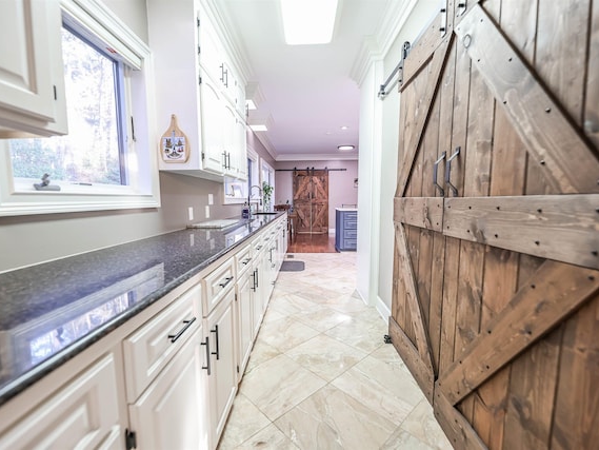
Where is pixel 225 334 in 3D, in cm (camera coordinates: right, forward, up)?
(-37, 131, -54)

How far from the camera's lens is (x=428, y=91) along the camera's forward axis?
1.57 m

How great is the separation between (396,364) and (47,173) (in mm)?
2276

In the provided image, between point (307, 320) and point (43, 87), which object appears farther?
point (307, 320)

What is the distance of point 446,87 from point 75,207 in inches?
74.3

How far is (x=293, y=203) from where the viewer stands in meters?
8.79

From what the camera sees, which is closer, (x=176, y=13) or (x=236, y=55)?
(x=176, y=13)

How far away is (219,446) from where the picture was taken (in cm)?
123

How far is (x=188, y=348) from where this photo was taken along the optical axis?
3.00 feet

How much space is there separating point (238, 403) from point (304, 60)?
304 cm

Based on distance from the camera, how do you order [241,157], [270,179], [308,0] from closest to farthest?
[308,0] → [241,157] → [270,179]

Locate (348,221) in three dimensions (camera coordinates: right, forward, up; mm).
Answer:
(1052, 5743, 68)

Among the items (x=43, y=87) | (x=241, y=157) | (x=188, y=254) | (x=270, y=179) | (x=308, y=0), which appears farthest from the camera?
(x=270, y=179)

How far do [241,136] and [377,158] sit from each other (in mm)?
1523

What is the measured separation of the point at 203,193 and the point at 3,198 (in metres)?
1.69

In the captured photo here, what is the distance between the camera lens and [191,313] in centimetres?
94

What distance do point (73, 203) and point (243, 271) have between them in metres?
0.92

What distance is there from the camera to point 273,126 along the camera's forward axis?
5264mm

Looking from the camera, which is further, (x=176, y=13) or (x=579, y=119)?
(x=176, y=13)

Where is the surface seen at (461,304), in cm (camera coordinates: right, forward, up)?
(76, 127, -37)

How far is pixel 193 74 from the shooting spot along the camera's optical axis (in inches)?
67.3

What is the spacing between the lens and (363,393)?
160 cm

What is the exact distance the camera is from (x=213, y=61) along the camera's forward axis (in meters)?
1.98
